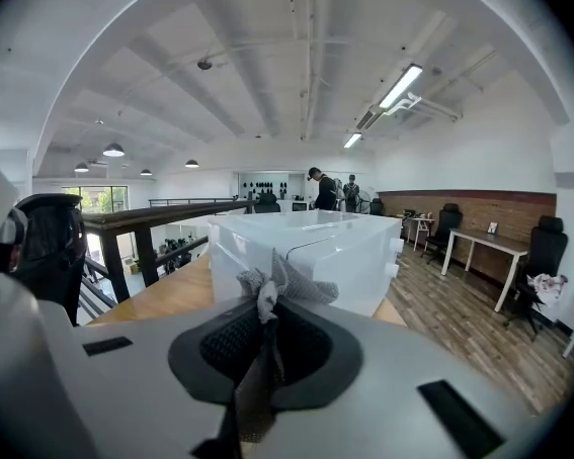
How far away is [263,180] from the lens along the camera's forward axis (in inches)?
252.84

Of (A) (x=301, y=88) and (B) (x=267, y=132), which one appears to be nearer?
(A) (x=301, y=88)

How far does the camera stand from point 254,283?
10.8 cm

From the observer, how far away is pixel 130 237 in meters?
3.424

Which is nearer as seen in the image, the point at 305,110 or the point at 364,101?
the point at 364,101

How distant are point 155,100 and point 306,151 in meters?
5.496

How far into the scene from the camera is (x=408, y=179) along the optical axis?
11.835 ft

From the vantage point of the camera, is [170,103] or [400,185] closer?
[170,103]

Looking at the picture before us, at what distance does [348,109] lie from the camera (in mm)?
3365

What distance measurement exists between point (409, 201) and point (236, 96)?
5.596m

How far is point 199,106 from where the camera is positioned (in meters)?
3.255

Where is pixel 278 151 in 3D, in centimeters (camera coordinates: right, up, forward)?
(-30.1, 327.5, 593.2)

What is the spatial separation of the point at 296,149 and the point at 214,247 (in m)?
6.603

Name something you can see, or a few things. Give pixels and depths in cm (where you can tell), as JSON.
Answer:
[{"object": "microwave", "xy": [325, 251], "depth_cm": 13.1}, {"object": "grey cloth", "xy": [275, 284]}]

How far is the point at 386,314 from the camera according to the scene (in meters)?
0.378

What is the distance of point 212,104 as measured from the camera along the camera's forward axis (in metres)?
3.355

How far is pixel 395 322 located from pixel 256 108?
504.2 cm

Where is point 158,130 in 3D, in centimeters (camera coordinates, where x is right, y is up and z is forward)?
(-458.1, 354.9, 379.5)
